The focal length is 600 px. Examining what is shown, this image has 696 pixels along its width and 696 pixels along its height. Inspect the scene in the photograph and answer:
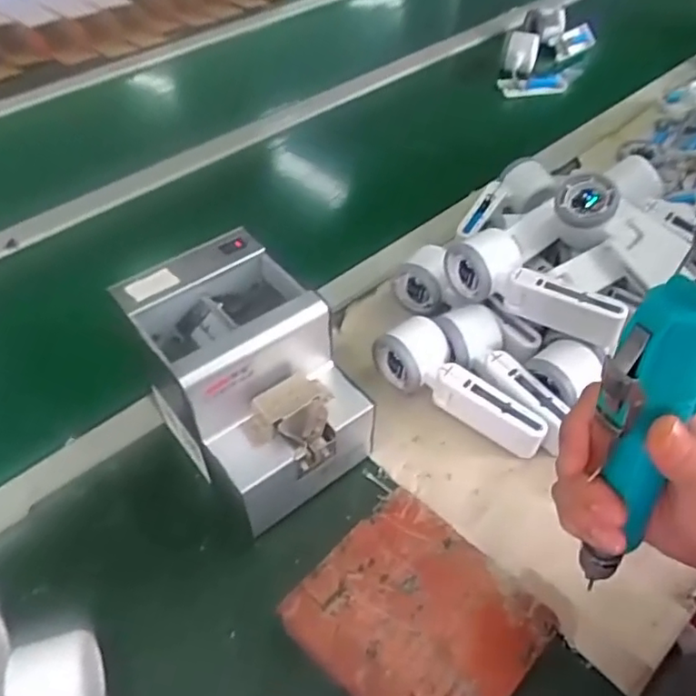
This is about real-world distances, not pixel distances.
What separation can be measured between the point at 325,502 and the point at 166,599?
137mm

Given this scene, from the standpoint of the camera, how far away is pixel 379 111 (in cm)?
101.8

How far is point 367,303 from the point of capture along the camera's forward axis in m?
0.630

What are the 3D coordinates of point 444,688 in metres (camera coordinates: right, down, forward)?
(0.059, 0.209, 0.370)

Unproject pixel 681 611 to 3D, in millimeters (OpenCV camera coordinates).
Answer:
(240, 190, 434)

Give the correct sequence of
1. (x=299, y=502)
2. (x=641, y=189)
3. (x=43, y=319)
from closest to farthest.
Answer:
(x=299, y=502), (x=641, y=189), (x=43, y=319)

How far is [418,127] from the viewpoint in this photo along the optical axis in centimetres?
105.0

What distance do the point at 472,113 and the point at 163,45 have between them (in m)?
0.602

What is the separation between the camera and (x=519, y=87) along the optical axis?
939 millimetres

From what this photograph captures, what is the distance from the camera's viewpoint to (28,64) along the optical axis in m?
1.044

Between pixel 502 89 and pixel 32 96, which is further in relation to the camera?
pixel 32 96

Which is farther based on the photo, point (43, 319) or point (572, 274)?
point (43, 319)

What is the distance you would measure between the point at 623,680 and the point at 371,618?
17.6 centimetres

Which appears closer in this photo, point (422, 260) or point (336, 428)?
point (336, 428)

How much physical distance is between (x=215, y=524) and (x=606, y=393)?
1.056 feet

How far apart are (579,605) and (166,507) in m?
0.324

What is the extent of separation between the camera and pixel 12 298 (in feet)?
2.325

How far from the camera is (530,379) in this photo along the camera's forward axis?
20.46 inches

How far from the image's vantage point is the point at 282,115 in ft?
3.190

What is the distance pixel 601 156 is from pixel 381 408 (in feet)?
1.587

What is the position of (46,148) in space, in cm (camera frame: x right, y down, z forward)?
(-54.1, -35.8, 108.0)

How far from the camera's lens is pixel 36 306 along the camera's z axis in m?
0.727

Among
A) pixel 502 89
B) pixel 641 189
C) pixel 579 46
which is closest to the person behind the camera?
pixel 641 189
